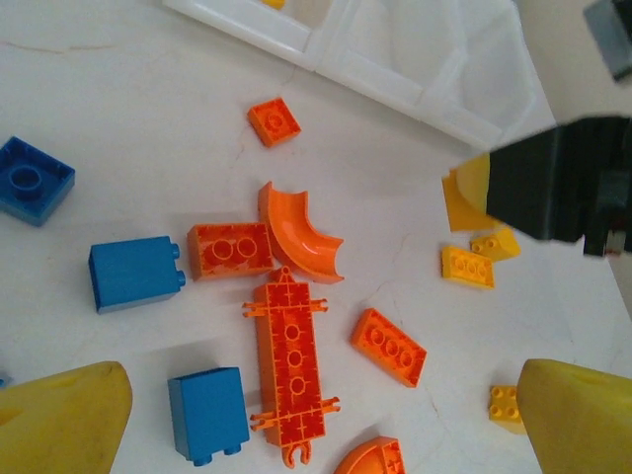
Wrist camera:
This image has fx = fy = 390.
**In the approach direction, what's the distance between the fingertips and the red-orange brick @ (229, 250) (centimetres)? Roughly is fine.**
14 centimetres

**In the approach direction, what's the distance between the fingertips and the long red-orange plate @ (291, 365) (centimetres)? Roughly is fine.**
11 centimetres

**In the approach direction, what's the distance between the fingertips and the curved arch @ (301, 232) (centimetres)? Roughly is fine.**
18 centimetres

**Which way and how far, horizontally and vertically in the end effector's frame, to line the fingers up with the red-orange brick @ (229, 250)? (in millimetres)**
56 millimetres to the left, then 40 millimetres down

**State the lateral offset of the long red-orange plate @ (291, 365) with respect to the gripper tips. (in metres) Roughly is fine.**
0.02 metres to the left

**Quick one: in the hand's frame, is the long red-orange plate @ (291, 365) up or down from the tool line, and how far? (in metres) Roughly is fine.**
0.10 metres down

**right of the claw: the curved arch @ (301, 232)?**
no

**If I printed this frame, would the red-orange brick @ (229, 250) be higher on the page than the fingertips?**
yes

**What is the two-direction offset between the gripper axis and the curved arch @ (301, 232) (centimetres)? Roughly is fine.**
1 centimetre to the left, then 5 centimetres down

